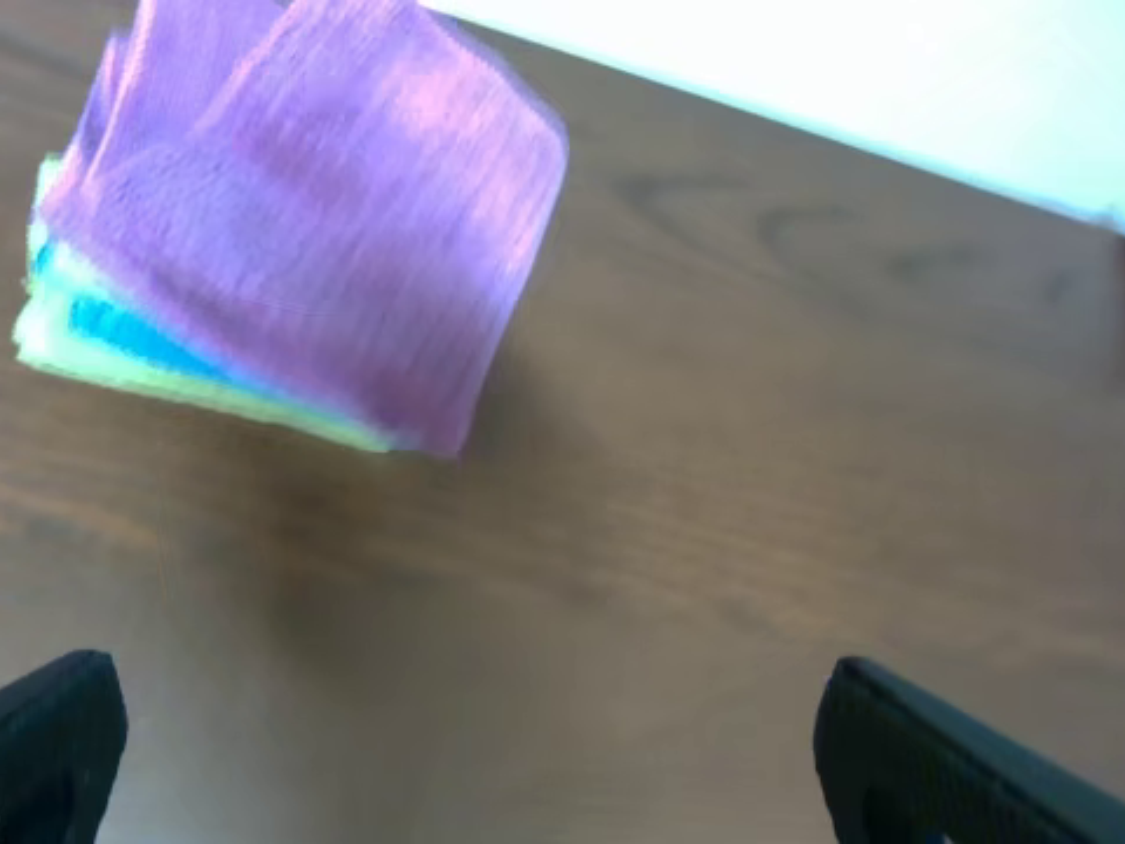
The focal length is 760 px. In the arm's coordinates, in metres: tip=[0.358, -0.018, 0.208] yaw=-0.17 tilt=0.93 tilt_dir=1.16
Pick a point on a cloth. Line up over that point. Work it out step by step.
Cloth: at (303, 195)
Going straight down, the gripper lands at: (276, 746)
Gap right in the picture ~ -0.021 m, after correcting for the viewing angle (in raw pixels, the point is right of the landing spot)
Gap up in the picture ~ 0.167 m
Picture right, in the arm's axes = (cos(yaw), sin(yaw)) = (cos(-0.17), sin(-0.17)) = (0.986, -0.169)
Picture up, in the arm's axes = (-sin(yaw), cos(yaw)) = (0.169, 0.986)
Move = gap right * picture right + gap up * picture up = -0.021 * (0.986, -0.169) + 0.167 * (0.169, 0.986) = (0.008, 0.168) m
Target = tip + move = (0.358, -0.018) + (0.008, 0.168) = (0.366, 0.150) m
Length of the move = sqrt(0.008**2 + 0.168**2) = 0.168 m
Lined up before moving (within 0.02 m)? 0.168 >= 0.02, so no
